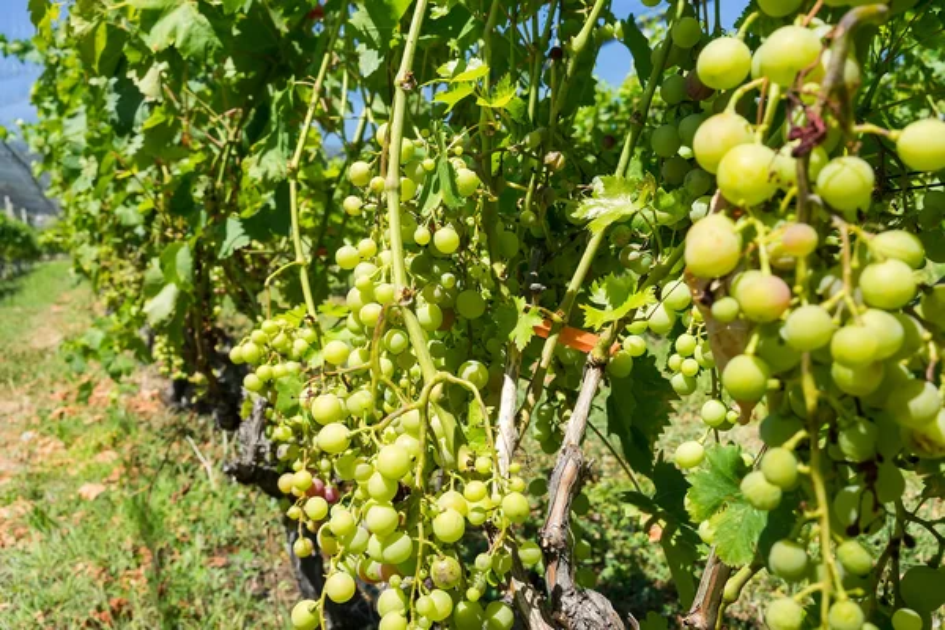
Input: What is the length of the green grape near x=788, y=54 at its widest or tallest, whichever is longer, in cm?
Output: 2
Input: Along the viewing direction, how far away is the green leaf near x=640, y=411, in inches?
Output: 21
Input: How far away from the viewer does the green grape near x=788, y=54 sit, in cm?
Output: 28
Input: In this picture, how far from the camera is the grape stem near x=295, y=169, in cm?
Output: 59
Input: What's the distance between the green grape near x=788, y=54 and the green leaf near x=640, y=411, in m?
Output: 0.27
